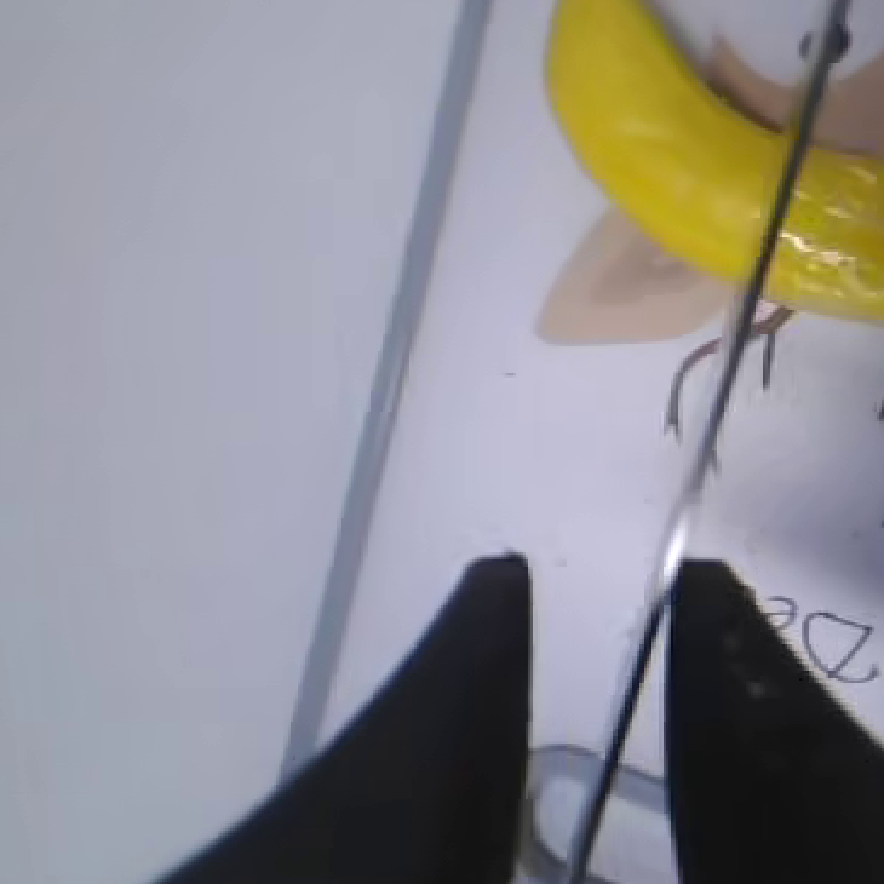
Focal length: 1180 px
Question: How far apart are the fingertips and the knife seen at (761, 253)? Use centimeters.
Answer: The knife seen at (761, 253) is 13.1 cm away.

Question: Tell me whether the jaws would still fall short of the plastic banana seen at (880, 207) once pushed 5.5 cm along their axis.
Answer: Yes.

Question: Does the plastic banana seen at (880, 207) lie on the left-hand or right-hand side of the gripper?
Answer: Going by the photo, right.

